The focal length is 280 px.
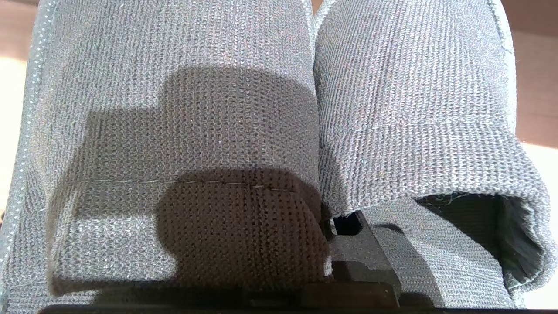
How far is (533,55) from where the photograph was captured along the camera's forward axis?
25.48 inches

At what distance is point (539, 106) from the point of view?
0.641m

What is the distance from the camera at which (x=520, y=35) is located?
2.129ft

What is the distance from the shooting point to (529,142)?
634mm

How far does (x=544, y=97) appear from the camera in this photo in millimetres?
643

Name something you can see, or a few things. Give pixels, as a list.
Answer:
- slippers [304,109]

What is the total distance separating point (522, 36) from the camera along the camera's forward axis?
649mm
